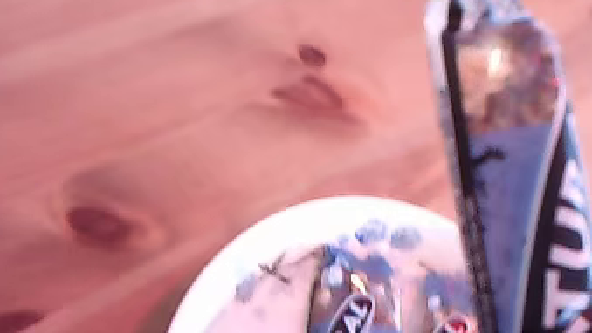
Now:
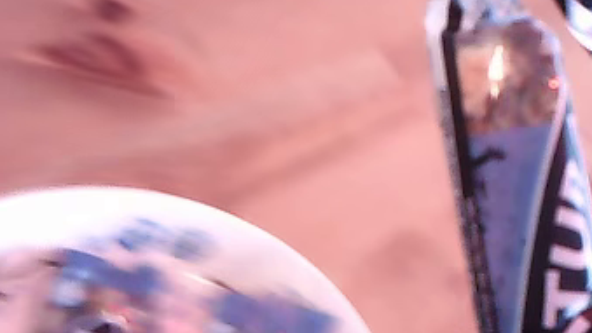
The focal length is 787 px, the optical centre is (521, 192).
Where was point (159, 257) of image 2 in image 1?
[381, 247]
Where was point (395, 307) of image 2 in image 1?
hidden
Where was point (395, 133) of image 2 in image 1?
hidden
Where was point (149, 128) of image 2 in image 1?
[353, 147]
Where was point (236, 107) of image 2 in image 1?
[410, 125]
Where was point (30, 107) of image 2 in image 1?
[273, 138]
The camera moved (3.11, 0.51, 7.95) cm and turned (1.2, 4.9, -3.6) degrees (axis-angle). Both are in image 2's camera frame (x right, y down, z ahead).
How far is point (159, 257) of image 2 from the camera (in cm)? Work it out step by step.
Same point in image 1: (381, 247)
Lens distortion: small
Corrected for the turn = (381, 247) rotated by (-1.2, -4.9, 3.6) degrees = (306, 254)
Shift in x = 306 − 159 = 147 px
Pixels from centre = 306 − 521 = -215 px
Depth = (focal length × move right − pixels from centre × move ahead) / shift = (787 × 3.11 − (-215) × 7.95) / 147 = (2447.57 − (-1709.25)) / 147 = 4156.82 / 147 = 28.3 cm
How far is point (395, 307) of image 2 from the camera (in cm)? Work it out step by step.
Same point in image 1: hidden, so can't triangulate
Estimated depth ≈ 37.3 cm
